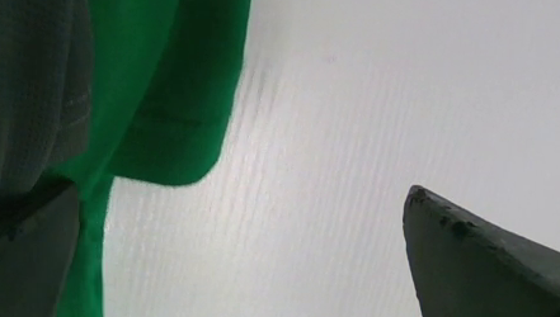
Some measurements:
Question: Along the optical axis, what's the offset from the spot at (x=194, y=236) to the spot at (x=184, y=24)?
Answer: about -3.5 cm

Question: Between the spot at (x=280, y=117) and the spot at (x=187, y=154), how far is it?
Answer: about 3.6 cm

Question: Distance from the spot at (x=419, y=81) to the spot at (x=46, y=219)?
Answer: about 15.1 cm

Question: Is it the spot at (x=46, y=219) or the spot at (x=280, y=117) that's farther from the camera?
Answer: the spot at (x=280, y=117)

